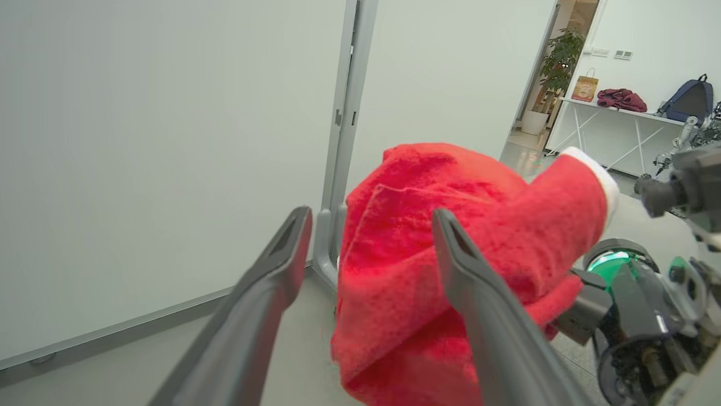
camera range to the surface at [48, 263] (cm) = 47.5
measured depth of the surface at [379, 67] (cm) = 75.8
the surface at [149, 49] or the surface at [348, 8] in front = surface at [149, 49]
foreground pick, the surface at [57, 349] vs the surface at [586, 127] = surface at [57, 349]
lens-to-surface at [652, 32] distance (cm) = 296.9
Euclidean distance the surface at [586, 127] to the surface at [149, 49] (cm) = 441.5
